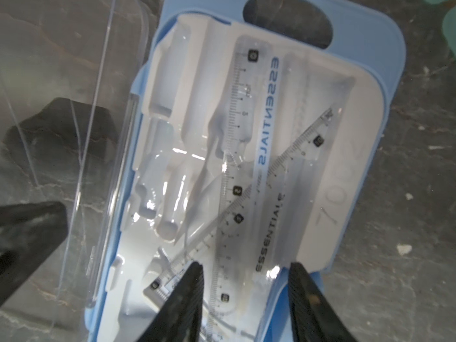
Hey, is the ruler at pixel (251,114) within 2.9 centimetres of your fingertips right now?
no
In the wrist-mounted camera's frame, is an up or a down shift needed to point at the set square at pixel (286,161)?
up
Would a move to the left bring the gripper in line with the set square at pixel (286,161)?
no
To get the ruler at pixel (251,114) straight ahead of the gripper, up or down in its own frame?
up
